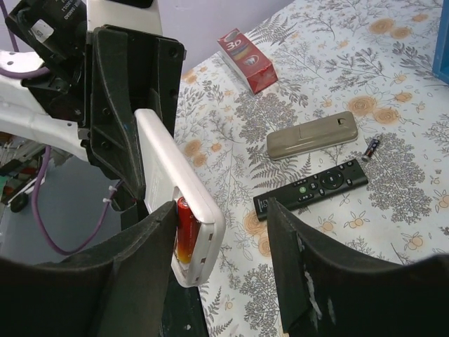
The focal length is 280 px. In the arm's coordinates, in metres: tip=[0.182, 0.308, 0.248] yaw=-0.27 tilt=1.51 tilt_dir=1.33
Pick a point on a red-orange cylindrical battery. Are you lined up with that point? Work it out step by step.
Red-orange cylindrical battery: at (189, 225)
Where the gripper would land if it went straight down: (222, 207)
Gap right in the picture ≈ -0.013 m
Gap up in the picture ≈ -0.013 m
Picture right, in the arm's axes = (cos(yaw), sin(yaw)) = (cos(-0.27), sin(-0.27)) = (0.964, -0.267)
Picture up, in the arm's axes = (-sin(yaw), cos(yaw)) = (0.267, 0.964)
Move = gap right × picture right + gap up × picture up = -0.013 × (0.964, -0.267) + (-0.013) × (0.267, 0.964) = (-0.016, -0.009) m
New position = tip + move = (0.182, 0.308) + (-0.016, -0.009) = (0.166, 0.299) m
Distance to move = √((-0.016)² + (-0.009)²) = 0.018 m
Lined up (within 0.02 m)? 0.018 < 0.02, so yes
